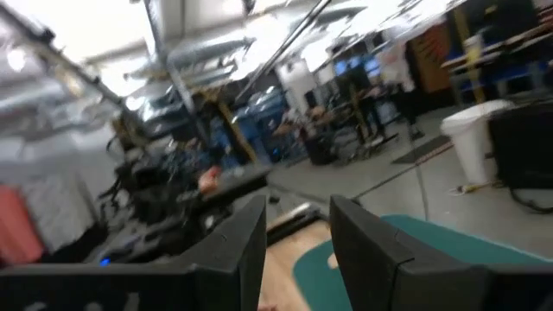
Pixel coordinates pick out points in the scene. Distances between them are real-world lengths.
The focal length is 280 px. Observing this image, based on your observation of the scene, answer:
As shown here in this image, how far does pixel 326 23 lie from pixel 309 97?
134.1cm

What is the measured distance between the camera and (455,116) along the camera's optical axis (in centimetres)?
233.3

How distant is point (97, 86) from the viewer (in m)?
4.117

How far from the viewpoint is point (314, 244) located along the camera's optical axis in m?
0.678

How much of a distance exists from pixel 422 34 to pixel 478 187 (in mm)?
3277

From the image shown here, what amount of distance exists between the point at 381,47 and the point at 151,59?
3.883 meters

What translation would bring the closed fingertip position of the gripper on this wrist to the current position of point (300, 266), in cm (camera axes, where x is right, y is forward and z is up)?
(2.6, 28.1, -13.6)

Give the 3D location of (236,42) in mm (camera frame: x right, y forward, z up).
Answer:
(-622, 4580, 1879)

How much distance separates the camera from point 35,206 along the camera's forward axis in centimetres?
408.5

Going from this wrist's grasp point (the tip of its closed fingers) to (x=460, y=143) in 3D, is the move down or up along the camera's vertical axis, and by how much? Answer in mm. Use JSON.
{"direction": "up", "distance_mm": 123}

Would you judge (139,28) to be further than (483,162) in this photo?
Yes

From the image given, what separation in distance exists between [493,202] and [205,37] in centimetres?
420.4

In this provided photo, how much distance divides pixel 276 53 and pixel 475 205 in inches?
163.84

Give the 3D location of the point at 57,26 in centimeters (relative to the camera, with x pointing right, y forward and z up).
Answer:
(-261.8, 333.2, 157.6)

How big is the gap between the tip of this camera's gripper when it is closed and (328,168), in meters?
4.688

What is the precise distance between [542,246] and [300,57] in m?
4.600

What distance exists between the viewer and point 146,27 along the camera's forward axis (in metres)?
3.822

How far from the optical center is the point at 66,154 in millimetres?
4337

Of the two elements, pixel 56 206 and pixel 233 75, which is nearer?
pixel 56 206

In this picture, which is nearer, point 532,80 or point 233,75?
point 532,80

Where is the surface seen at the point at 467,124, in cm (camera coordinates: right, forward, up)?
(149.5, 213.6, 24.7)

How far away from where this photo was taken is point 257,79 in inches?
214.20

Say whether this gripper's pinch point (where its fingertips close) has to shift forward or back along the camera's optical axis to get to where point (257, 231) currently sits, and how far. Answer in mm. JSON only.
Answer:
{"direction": "back", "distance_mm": 30}

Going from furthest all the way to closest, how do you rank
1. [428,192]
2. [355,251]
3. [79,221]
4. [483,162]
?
[79,221]
[428,192]
[483,162]
[355,251]

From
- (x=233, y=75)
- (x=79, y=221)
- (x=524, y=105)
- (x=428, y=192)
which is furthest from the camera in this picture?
(x=233, y=75)

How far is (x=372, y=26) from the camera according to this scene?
4852 millimetres

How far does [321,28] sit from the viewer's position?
5.104 metres
